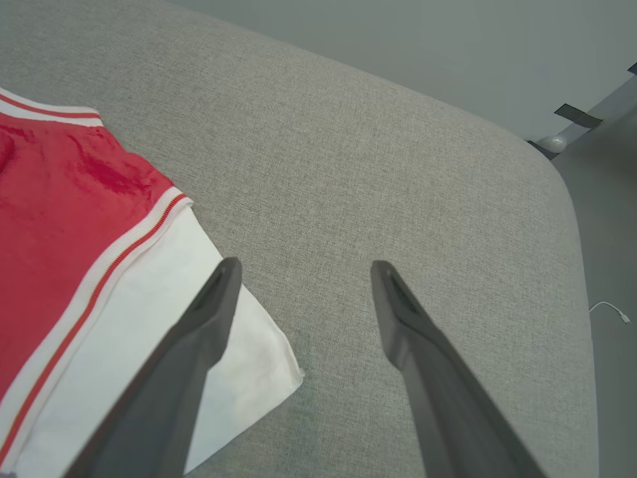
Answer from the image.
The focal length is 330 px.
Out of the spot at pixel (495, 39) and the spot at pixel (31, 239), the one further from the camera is the spot at pixel (495, 39).
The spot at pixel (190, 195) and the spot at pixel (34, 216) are 8.6 cm apart.
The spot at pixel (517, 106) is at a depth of 51.5 cm.
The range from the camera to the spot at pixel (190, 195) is 20.5 cm.
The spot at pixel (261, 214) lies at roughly 21.3 cm from the camera.
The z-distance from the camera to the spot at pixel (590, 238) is 89.6 cm.
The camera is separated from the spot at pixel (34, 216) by 16.6 cm.
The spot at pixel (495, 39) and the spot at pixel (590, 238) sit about 71.9 cm from each other.
